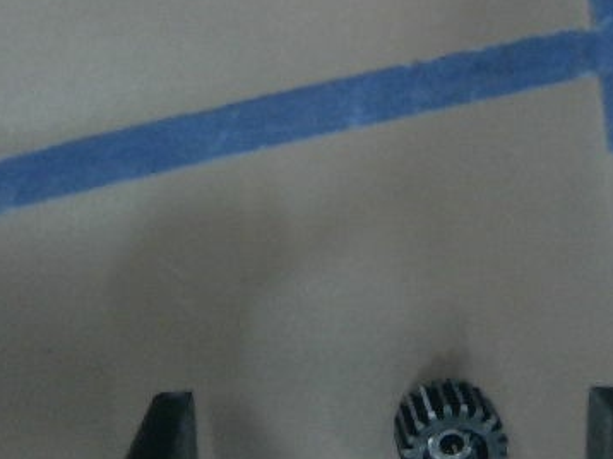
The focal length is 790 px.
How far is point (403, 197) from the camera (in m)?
0.155
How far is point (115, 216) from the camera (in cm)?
15.1
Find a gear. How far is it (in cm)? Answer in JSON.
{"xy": [449, 432], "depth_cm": 15.9}
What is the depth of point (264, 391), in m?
0.162
